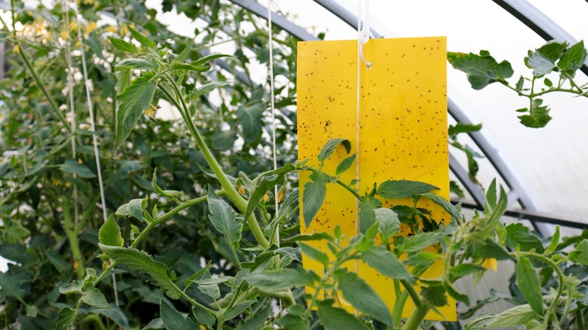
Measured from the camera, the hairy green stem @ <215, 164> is 727 millimeters away.
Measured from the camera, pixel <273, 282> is 558 millimeters away.
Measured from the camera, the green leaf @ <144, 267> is 671 millimeters away.
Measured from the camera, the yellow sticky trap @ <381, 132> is 748 millimeters away.
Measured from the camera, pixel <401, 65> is 743 millimeters away.
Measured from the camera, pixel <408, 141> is 745 millimeters away.
